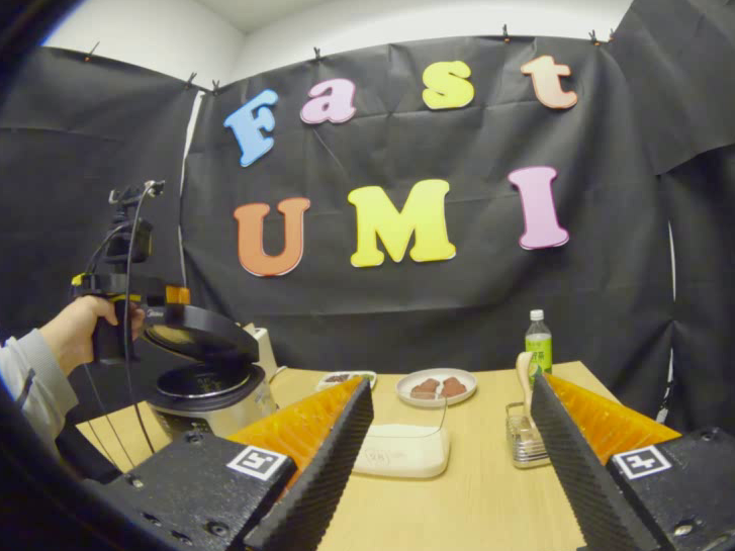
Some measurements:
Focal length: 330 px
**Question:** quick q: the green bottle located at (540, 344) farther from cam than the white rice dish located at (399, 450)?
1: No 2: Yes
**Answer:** 2

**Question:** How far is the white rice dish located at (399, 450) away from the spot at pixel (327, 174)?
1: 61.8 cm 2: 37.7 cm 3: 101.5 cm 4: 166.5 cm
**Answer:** 3

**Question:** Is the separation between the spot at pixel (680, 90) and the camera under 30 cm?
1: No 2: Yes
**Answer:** 1

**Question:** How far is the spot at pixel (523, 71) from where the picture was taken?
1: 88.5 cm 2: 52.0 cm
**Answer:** 1

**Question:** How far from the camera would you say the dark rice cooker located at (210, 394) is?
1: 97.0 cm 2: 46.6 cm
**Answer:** 2

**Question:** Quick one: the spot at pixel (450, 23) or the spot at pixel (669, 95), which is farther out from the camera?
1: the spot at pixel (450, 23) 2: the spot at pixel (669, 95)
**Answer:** 1

